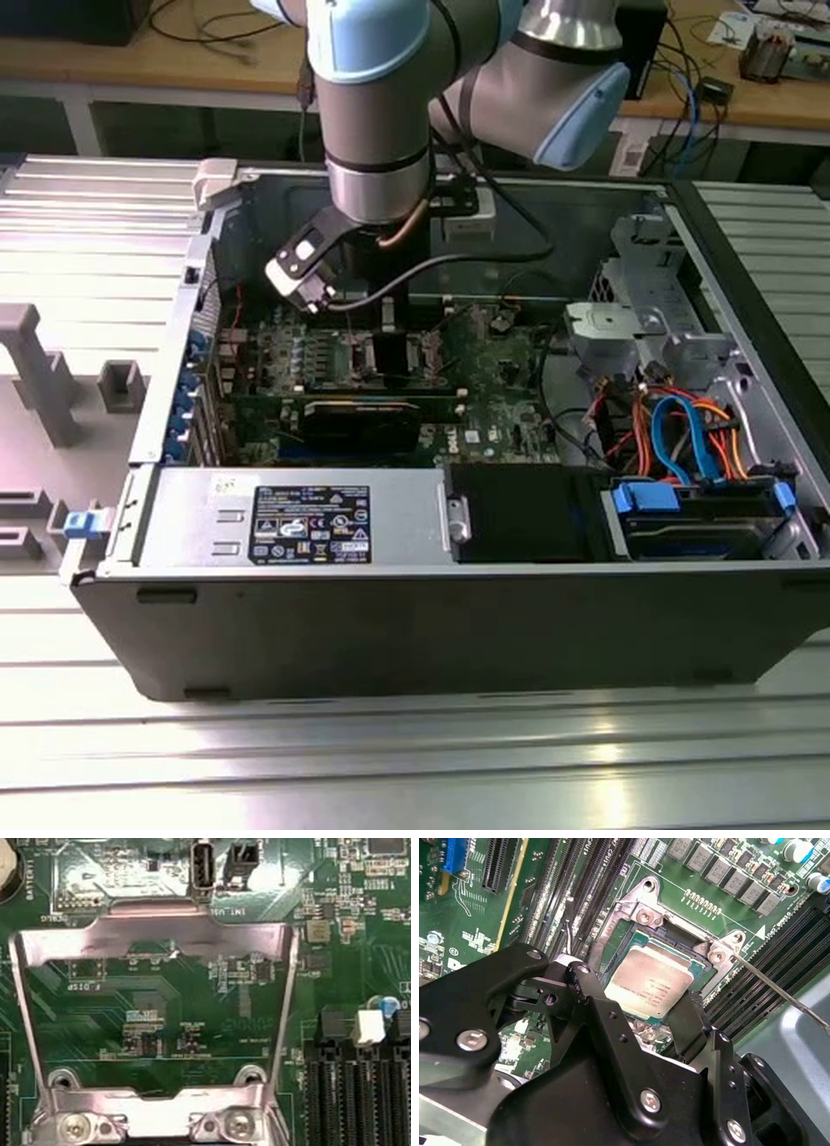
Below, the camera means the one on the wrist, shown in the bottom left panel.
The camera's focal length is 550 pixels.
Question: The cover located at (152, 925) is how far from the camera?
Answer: Roughly 16.7 cm

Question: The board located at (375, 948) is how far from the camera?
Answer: Roughly 17.2 cm

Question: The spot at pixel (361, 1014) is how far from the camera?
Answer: Roughly 15.0 cm

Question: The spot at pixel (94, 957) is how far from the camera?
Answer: Roughly 16.5 cm

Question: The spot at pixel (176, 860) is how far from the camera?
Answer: Roughly 17.1 cm

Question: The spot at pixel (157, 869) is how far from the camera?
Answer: Roughly 17.0 cm

